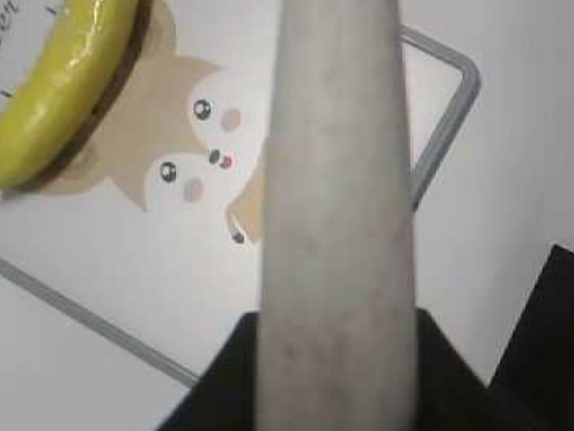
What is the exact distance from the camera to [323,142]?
8.5 cm

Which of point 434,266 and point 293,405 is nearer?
point 293,405

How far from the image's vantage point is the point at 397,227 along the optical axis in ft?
0.285

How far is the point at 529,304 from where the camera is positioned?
38.9 centimetres

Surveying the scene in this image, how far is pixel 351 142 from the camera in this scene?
8.5cm

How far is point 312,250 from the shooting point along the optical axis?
84mm

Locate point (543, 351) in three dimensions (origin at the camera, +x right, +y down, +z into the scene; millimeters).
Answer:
(124, 66, 367)

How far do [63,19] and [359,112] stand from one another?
1.193 feet

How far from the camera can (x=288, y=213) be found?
0.086 meters

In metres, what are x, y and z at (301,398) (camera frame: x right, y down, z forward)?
(0.002, 0.020, 0.084)

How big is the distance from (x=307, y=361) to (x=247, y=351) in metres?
0.019

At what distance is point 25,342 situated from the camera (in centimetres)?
44.9

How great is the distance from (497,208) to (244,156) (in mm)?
138

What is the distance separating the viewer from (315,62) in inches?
3.44

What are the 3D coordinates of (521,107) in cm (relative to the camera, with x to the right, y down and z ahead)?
(12.3, -5.7, 39.6)

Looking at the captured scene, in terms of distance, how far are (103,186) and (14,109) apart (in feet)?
0.197

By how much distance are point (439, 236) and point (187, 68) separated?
16.6 cm

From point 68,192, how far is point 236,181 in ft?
0.319

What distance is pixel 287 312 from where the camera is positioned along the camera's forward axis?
0.086 metres

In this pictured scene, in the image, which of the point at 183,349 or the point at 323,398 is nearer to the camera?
the point at 323,398

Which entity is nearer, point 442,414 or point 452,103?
point 442,414
